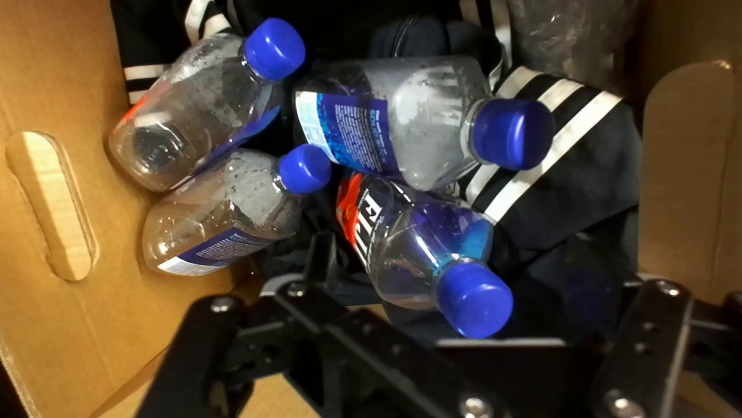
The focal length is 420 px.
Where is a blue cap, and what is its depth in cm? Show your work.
Location: (274, 44)
Edge pixels: (254, 70), (295, 29)
Apparent size = sqrt((295 - 254)**2 + (70 - 29)**2) = 58 px
Actual size ~ 3.4 cm
Depth = focal length * actual size / apparent size = 420 * 3.4 / 58 = 24.6 cm
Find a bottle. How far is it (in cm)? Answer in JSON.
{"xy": [210, 103], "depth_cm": 26.4}
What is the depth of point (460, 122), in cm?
20.2
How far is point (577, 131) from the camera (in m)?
0.216
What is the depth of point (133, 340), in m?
0.355
